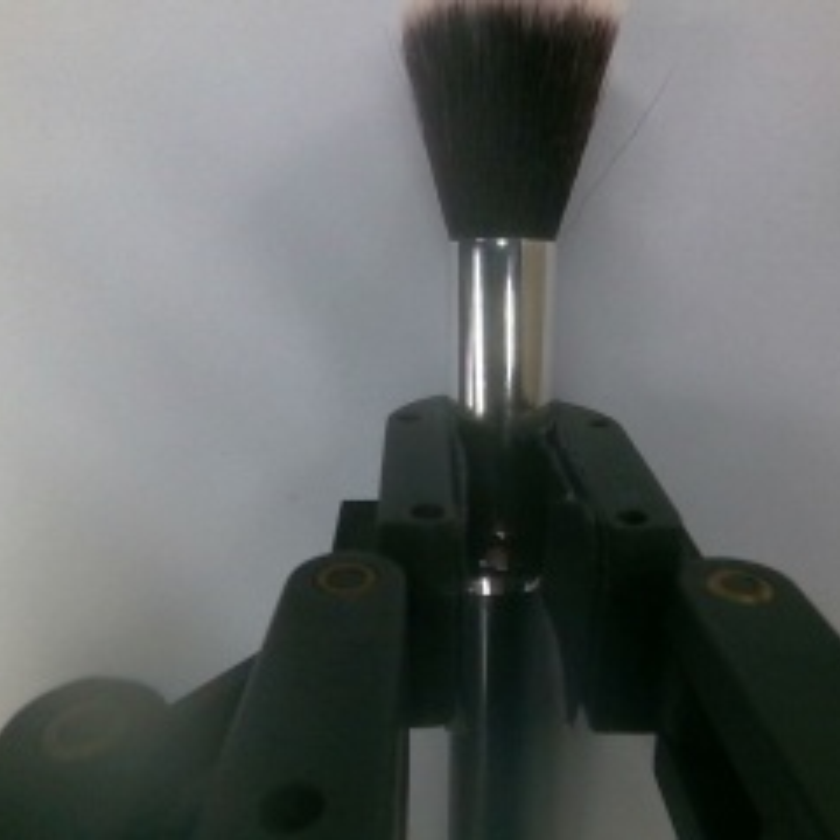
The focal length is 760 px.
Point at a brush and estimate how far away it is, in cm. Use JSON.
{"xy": [505, 57], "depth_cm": 7.4}
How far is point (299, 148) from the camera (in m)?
0.116
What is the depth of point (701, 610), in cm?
6.4
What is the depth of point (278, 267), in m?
0.118
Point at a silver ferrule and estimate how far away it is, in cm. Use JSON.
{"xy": [505, 267], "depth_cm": 8.1}
